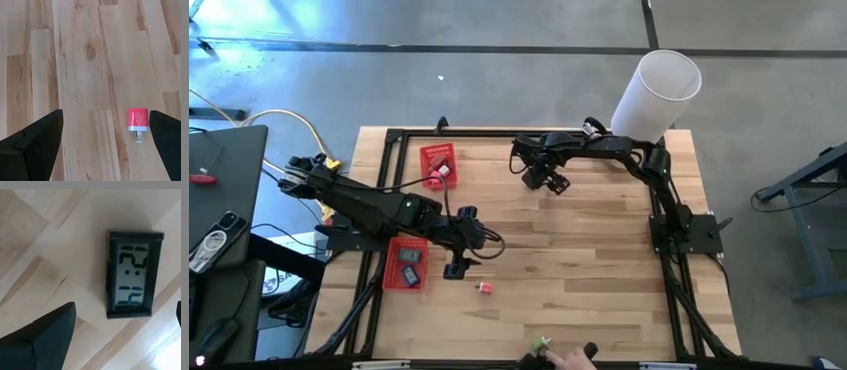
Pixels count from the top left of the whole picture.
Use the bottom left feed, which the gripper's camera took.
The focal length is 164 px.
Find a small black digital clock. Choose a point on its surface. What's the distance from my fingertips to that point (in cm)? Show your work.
Where the fingertips would meet: at (130, 307), depth ≈ 10.9 cm
Small black digital clock: at (132, 275), depth ≈ 11.0 cm
Ahead = object depth − fingertip depth = 11.0 − 10.9 = 0.1 cm
Right of the fingertips ≈ 0.1 cm
Down from the fingertips ≈ -2.1 cm
Total distance = √(ahead² + right² + down²) = √(0.1² + 0.1² + (-2.1)²) = 2.1 cm
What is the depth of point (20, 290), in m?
0.112
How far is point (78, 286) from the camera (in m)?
0.119
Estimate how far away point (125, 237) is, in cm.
9.9
